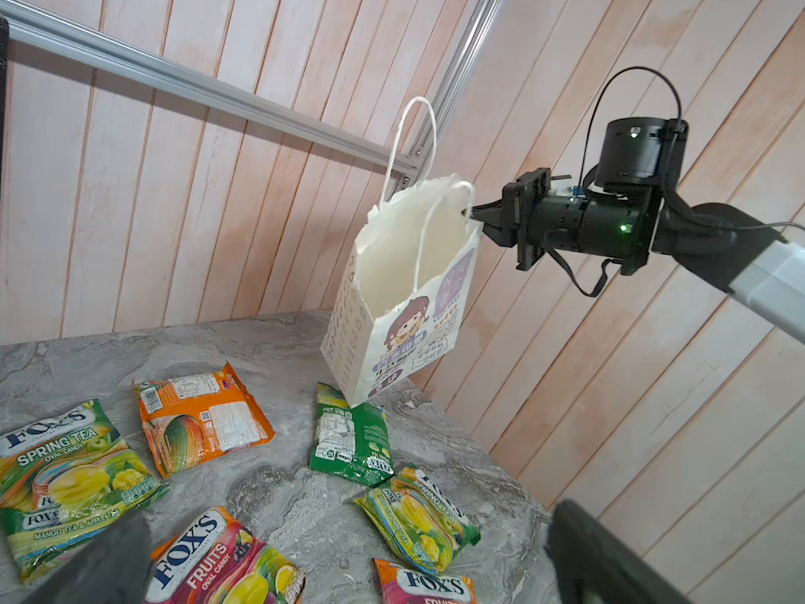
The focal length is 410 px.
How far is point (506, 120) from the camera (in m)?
0.798
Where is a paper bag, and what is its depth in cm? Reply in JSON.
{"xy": [378, 352], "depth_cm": 49.7}
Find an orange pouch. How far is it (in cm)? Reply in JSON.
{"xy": [200, 412], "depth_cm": 52.7}
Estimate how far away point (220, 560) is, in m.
0.392
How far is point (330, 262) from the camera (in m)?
0.909
